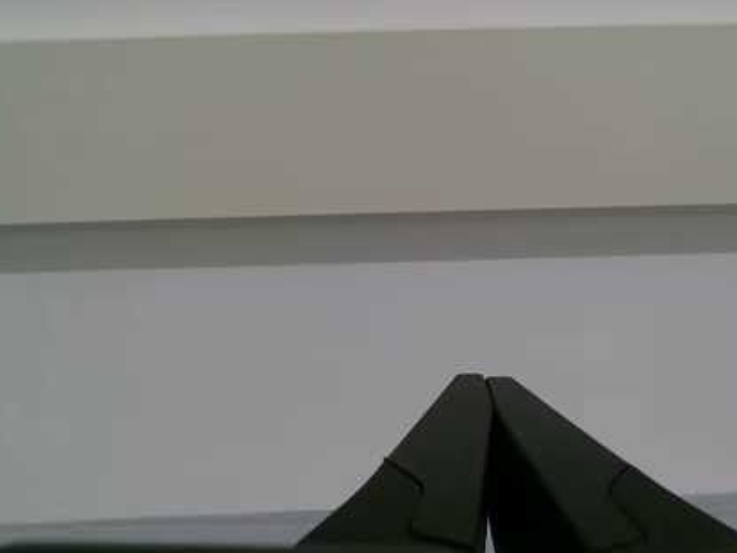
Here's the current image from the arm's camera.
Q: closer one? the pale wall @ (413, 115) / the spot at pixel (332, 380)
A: The pale wall @ (413, 115).
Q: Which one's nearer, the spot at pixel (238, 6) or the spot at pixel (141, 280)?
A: The spot at pixel (238, 6).
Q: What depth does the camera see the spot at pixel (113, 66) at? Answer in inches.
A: 17.1 inches.
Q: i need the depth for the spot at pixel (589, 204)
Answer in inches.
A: 17.2 inches.
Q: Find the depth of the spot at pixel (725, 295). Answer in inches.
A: 19.0 inches.
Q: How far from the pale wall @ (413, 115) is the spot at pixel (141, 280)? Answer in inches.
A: 9.4 inches.
